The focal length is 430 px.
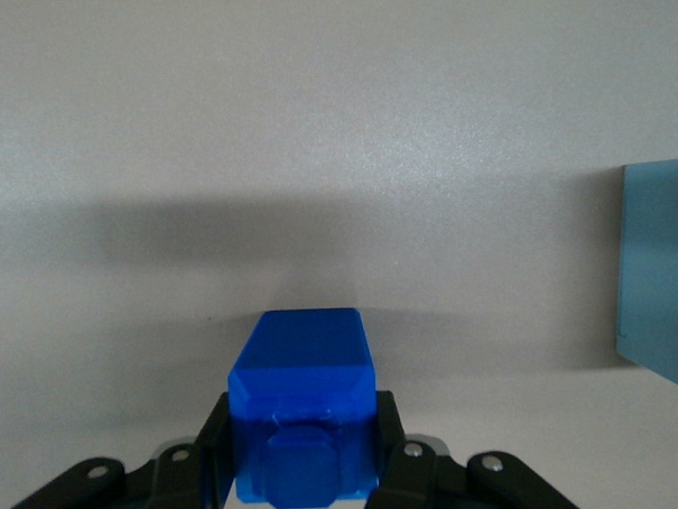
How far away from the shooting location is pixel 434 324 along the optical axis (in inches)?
8.00

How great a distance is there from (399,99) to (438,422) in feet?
0.50

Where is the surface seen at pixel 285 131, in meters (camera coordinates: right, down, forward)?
(-0.024, -0.054, 0.190)

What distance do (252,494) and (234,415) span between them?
26 millimetres

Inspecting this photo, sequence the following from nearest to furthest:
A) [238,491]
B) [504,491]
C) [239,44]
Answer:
[504,491] → [238,491] → [239,44]

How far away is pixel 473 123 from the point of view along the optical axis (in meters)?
0.19

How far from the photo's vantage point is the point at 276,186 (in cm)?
19.3

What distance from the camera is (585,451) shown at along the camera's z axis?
21.3 cm

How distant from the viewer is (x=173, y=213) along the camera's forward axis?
0.19 metres

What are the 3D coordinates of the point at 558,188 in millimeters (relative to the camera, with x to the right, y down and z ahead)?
(101, -30, 197)

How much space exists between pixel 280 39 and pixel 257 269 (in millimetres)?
101

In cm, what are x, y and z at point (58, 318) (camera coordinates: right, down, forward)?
(-12.9, 3.0, 19.6)

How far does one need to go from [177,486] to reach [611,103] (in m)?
0.22

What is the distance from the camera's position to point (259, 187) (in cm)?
19.3

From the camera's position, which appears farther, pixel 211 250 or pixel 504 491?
pixel 211 250

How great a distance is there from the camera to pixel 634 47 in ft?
0.63

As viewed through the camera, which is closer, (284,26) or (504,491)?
(504,491)

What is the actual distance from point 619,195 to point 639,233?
0.02 metres

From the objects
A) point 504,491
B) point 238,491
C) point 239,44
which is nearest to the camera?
point 504,491

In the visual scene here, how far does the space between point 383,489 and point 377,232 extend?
0.13 metres

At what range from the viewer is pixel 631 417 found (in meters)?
0.21

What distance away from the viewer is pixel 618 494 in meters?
0.22

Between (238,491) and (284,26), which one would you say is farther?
(284,26)
